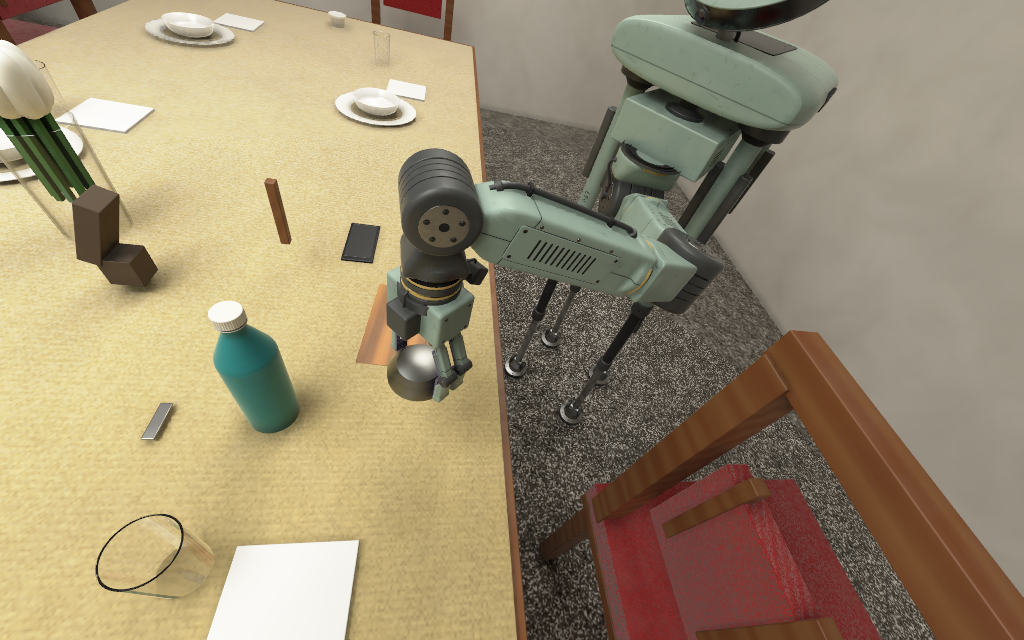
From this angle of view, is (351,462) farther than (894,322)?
No

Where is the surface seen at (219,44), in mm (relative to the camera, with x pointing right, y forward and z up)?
(-1050, 1382, 989)

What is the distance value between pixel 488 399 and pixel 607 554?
427 mm

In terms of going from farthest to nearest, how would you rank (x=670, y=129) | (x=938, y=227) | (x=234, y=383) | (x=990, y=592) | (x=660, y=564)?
(x=938, y=227) → (x=660, y=564) → (x=670, y=129) → (x=234, y=383) → (x=990, y=592)

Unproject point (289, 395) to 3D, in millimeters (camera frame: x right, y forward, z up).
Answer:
(-313, 542, -106)

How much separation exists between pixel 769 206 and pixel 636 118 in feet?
7.024

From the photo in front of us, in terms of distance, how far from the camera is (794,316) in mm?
2173

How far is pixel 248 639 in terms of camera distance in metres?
0.416

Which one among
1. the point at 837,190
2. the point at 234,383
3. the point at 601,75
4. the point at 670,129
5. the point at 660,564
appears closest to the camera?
the point at 234,383

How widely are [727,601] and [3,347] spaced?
107.4cm

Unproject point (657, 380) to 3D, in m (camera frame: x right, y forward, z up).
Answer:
(0.678, 1.795, -0.282)

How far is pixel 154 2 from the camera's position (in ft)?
4.924

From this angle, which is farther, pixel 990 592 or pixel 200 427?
pixel 200 427

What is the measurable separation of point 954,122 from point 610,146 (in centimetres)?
172.7

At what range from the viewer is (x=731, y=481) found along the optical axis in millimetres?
512

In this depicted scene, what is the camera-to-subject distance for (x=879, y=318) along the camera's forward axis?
176.7 centimetres

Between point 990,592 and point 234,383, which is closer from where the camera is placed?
point 990,592

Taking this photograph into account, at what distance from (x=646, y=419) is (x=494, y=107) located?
3.035 metres

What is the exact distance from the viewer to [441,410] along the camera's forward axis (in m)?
0.646

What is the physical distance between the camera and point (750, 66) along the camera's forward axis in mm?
623

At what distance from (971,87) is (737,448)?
66.88 inches

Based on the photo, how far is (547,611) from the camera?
3.676ft

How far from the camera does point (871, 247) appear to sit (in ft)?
5.973
